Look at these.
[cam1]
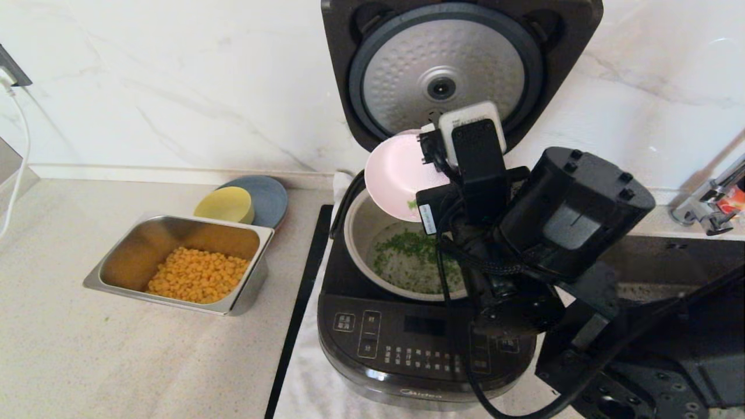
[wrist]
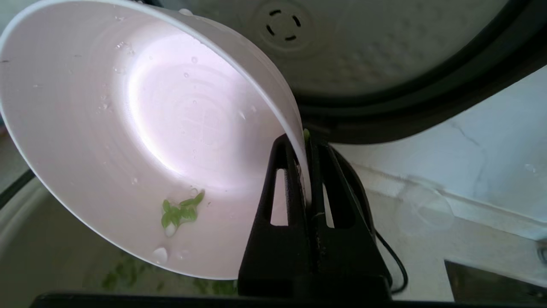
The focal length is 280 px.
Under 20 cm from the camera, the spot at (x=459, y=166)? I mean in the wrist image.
no
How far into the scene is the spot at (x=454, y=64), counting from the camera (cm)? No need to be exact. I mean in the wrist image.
18 cm from the camera.
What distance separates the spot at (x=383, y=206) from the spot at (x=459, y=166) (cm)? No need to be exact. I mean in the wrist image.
Best guess: 14 cm.
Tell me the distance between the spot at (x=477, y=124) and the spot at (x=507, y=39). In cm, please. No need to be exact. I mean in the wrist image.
Just about 32 cm.
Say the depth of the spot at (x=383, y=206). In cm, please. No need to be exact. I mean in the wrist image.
The depth is 51 cm.
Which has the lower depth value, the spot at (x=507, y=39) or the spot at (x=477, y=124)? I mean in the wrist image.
That would be the spot at (x=507, y=39).
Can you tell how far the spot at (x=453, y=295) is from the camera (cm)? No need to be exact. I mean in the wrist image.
About 44 cm.
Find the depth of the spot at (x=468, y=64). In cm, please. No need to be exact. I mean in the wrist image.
Maybe 17 cm.
